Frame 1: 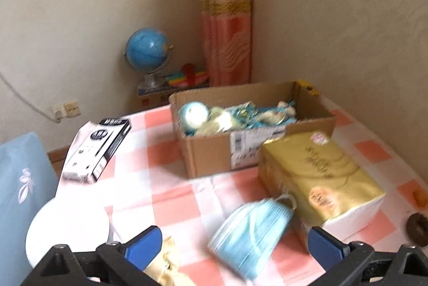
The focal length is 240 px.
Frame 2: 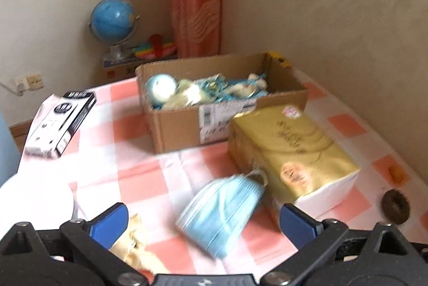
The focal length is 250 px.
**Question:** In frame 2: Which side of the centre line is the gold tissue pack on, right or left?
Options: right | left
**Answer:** right

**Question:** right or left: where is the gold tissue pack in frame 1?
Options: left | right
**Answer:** right

